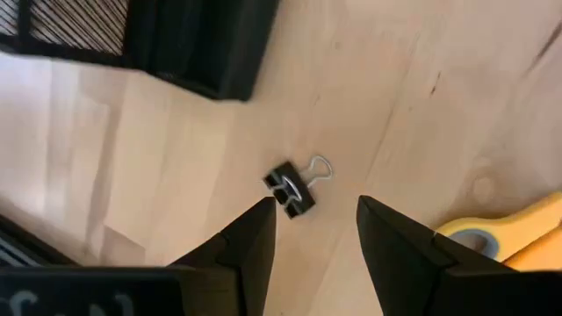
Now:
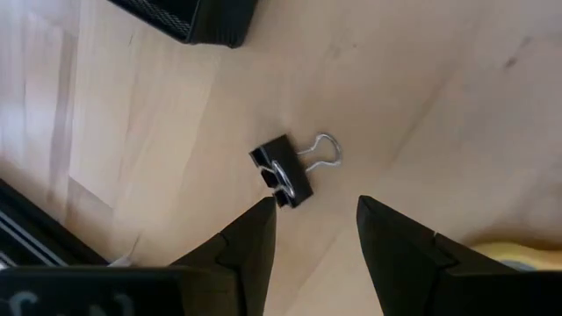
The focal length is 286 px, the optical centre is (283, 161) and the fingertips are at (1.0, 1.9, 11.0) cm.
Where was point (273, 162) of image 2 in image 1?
[283, 178]
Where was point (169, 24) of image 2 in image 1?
[200, 90]
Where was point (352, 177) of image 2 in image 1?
[343, 186]
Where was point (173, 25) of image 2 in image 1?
[204, 90]
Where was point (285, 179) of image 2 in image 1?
[295, 189]
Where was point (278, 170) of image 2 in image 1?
[288, 182]
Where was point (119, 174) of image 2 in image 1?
[152, 215]
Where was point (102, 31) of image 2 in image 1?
[141, 104]
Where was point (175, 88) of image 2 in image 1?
[200, 137]
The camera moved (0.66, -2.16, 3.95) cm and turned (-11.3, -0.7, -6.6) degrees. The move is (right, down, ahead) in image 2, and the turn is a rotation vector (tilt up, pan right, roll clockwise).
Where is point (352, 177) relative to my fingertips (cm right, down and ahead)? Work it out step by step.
Match in image 1: (343, 186)
Lens distortion: small
With the camera's turn undone = (343, 186) rotated by (11.3, 0.7, 6.6) degrees = (347, 136)
Disparity in y = 136 − 177 = -41 px
Pixels from centre = 136 − 161 = -25 px
Depth = (focal length × move down − pixels from centre × move ahead) ÷ disparity = (286 × (-2.16) − (-25) × 3.95) ÷ (-41) = (-617.76 − (-98.75)) ÷ (-41) = -519.01 ÷ (-41) = 12.7 cm
Right of the camera = (x − centre x) × depth ÷ focal length = (352 − 283) × 12.7 ÷ 286 = 3.1 cm
Down from the camera = (y − centre y) × depth ÷ focal length = (177 − 161) × 12.7 ÷ 286 = 0.7 cm
From the fingertips = (right, down, depth) − fingertips = (3.1, 0.7, 12.7) − (1.0, 1.9, 11.0) = (2.1, -1.2, 1.7) cm
Between the fingers? no
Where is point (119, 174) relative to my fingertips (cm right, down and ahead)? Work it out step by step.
Match in image 1: (152, 215)
Lens distortion: small
With the camera's turn undone = (152, 215) rotated by (11.3, 0.7, 6.6) degrees = (156, 143)
Disparity in x = 156 − 119 = 37 px
Pixels from centre = 156 − 283 = -127 px
Depth = (focal length × move right − pixels from centre × move ahead) ÷ disparity = (286 × 0.66 − (-127) × 3.95) ÷ 37 = (188.76 − (-501.65)) ÷ 37 = 690.41 ÷ 37 = 18.7 cm
Right of the camera = (x − centre x) × depth ÷ focal length = (119 − 283) × 18.7 ÷ 286 = -10.7 cm
Down from the camera = (y − centre y) × depth ÷ focal length = (174 − 161) × 18.7 ÷ 286 = 0.8 cm
From the fingertips = (right, down, depth) − fingertips = (-10.7, 0.8, 18.7) − (1.0, 1.9, 11.0) = (-11.7, -1.1, 7.7) cm
Between the fingers? no
